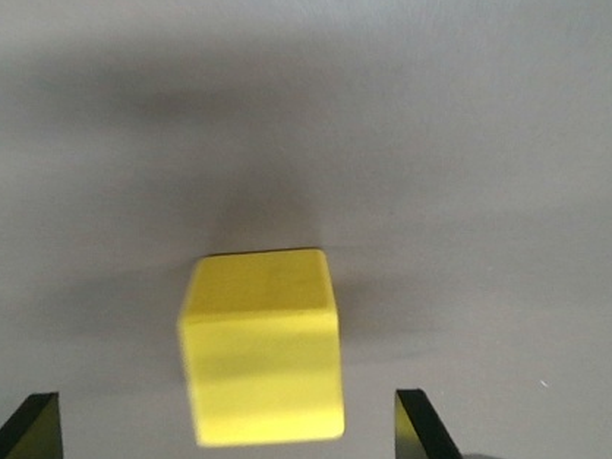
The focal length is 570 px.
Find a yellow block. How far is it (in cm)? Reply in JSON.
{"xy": [256, 325], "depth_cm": 17.7}
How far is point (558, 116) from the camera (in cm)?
20.0
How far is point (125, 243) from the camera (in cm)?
21.9
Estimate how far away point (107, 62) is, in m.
0.199
